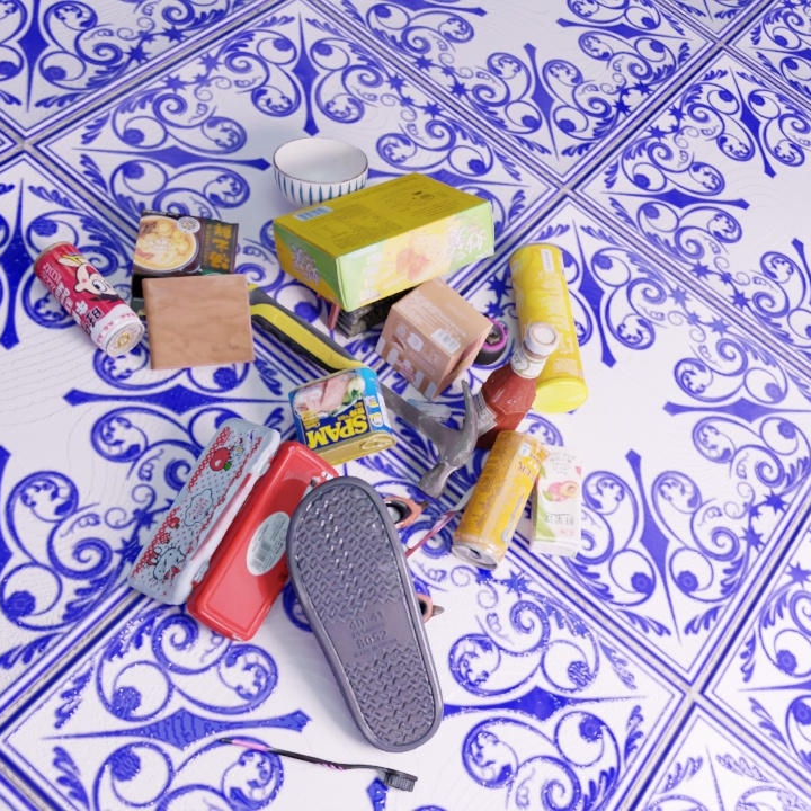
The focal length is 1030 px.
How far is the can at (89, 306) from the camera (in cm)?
112.8
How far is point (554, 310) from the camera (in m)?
1.227
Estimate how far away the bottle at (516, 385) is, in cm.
111.8
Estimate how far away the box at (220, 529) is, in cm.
101.9
